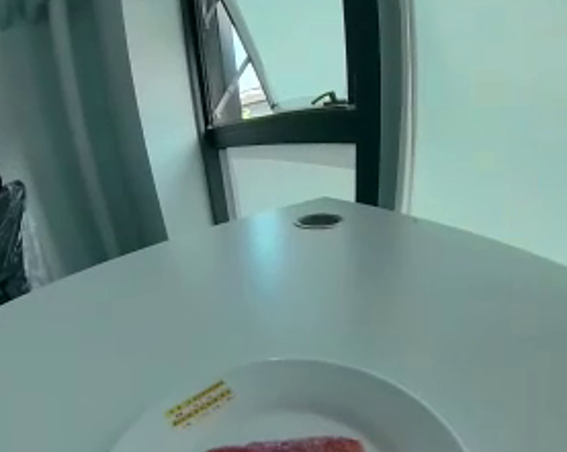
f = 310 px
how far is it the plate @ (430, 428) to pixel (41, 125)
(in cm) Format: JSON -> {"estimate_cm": 242.1}
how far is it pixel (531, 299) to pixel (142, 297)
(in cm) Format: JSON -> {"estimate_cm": 34.2}
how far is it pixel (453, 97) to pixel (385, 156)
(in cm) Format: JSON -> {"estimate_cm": 20.3}
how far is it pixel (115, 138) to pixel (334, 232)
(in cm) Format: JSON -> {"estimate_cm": 186.7}
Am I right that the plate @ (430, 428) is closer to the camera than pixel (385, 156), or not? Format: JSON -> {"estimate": true}
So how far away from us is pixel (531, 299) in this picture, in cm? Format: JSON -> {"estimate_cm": 21.6}
